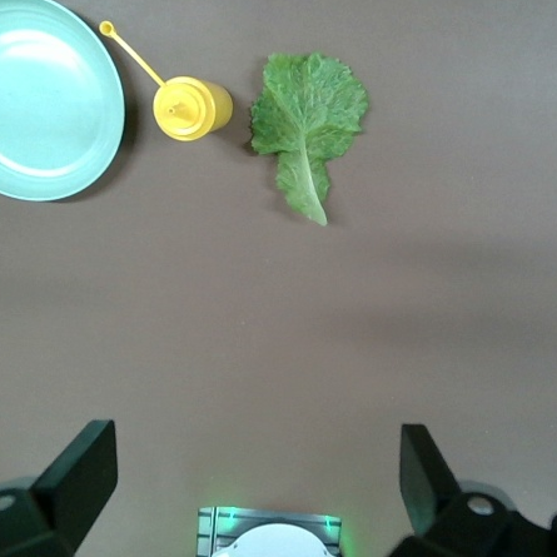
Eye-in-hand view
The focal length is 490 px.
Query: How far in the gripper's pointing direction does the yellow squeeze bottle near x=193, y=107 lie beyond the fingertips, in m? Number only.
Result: 0.214
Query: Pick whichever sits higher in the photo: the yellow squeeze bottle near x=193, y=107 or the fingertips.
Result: the yellow squeeze bottle near x=193, y=107
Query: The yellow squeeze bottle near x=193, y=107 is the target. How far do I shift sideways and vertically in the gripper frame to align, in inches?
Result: 2.5 left / 5.9 up
